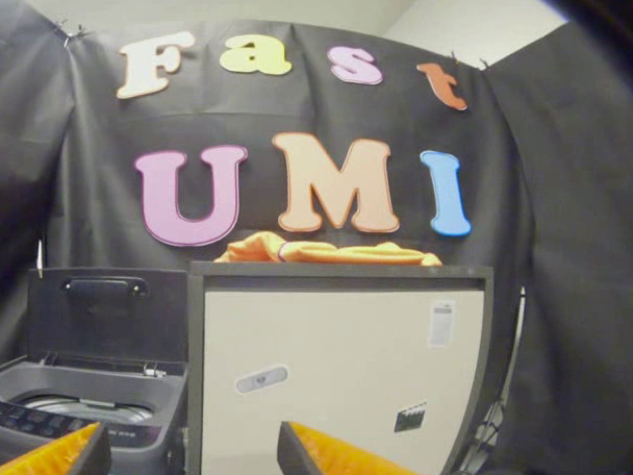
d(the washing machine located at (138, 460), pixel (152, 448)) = 2.6 cm
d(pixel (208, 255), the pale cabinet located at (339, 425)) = 62.2 cm
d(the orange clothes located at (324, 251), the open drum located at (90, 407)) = 55.8 cm
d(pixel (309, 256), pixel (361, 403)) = 19.3 cm
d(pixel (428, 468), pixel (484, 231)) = 82.6 cm
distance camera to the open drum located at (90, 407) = 46.0 cm
